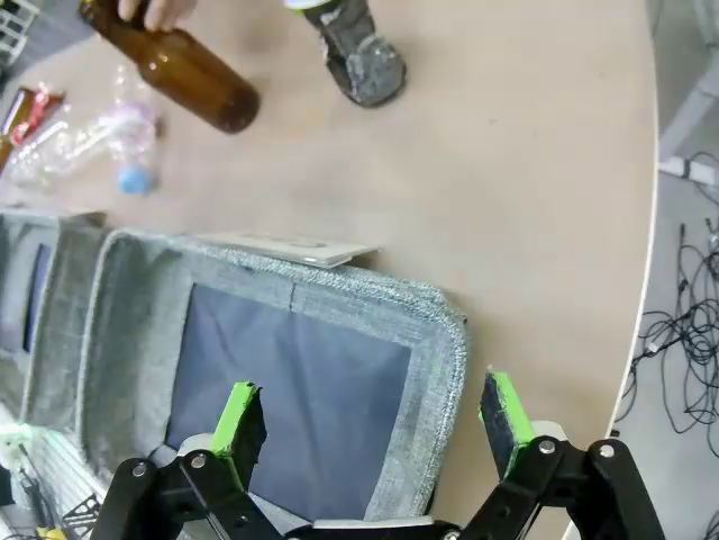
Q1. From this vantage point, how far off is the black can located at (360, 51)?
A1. ~10.0 in

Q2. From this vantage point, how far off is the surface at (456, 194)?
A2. ~11.2 in

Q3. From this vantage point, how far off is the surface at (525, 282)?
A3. ~10.3 in

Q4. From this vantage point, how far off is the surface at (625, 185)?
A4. ~9.5 in

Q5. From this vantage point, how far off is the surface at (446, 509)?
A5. ~10.1 in

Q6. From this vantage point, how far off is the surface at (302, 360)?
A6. ~11.9 in

